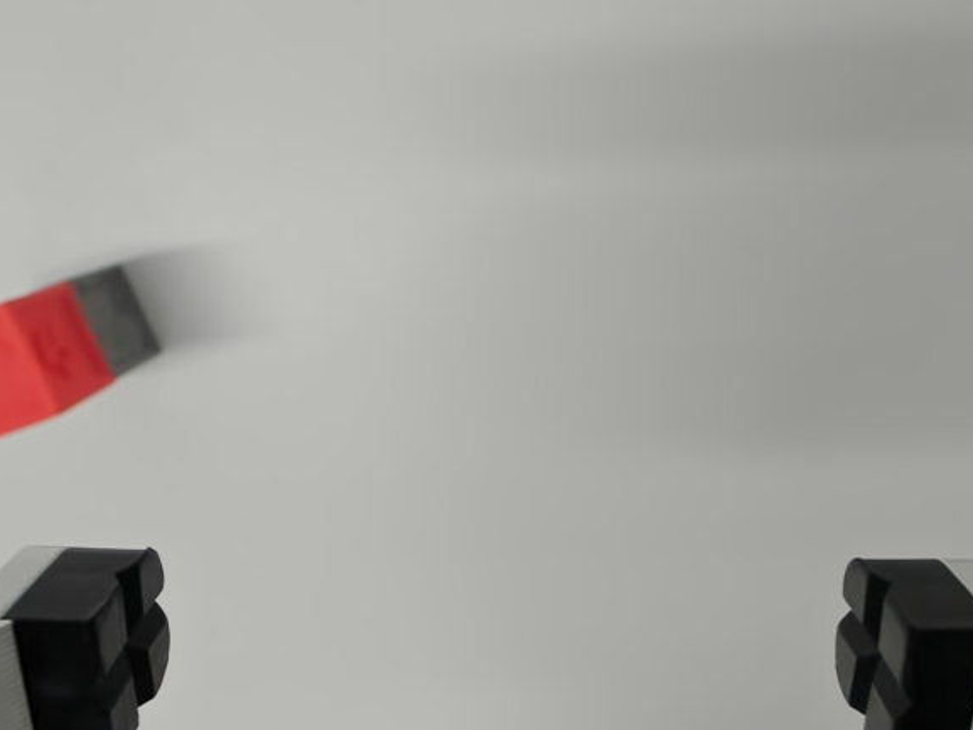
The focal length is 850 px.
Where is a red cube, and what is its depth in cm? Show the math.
Position in the image: (27, 366)
Edge pixels: (28, 295), (69, 407)
Size in pixels = sqrt((69 - 28)^2 + (407 - 295)^2) = 119 px
Real size: about 5.3 cm
Distance from the camera = focal length * real size / size in pixels = 850 * 5.3 / 119 = 37.9 cm
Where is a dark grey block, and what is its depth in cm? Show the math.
Position in the image: (117, 316)
Edge pixels: (95, 273), (139, 362)
Size in pixels = sqrt((139 - 95)^2 + (362 - 273)^2) = 99 px
Real size: about 5.0 cm
Distance from the camera = focal length * real size / size in pixels = 850 * 5.0 / 99 = 42.9 cm
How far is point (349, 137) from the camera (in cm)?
44.9
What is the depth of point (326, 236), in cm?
46.2
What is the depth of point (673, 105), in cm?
44.1
